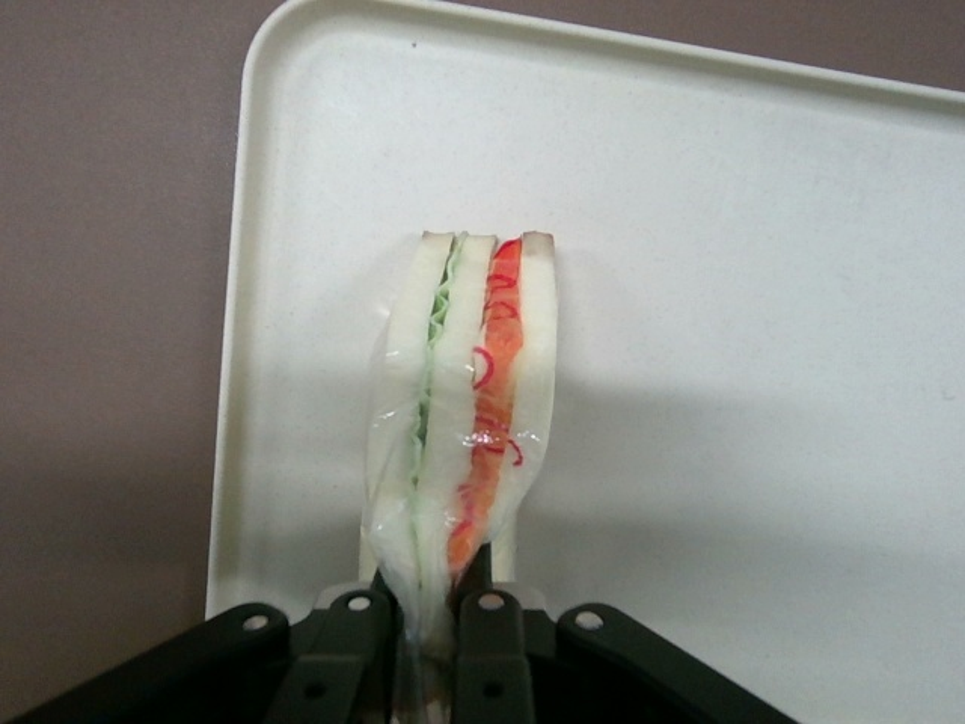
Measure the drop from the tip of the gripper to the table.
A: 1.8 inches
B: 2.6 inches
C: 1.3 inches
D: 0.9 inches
B: 2.6 inches
